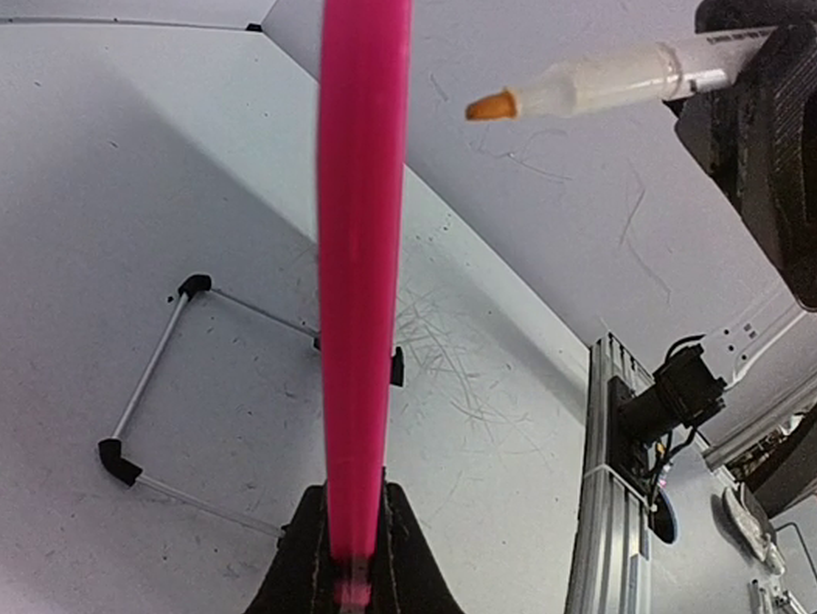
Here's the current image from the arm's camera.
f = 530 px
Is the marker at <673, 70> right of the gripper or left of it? right
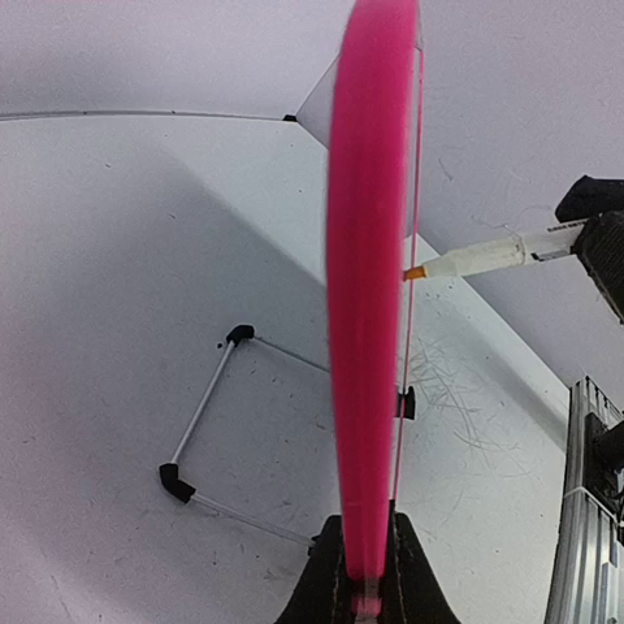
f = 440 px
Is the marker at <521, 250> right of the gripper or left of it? right
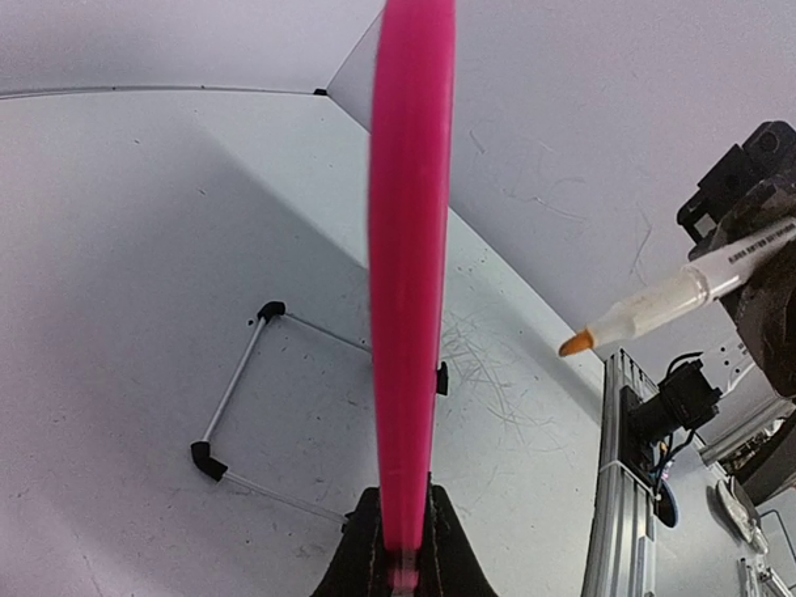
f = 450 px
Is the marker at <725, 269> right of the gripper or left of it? right
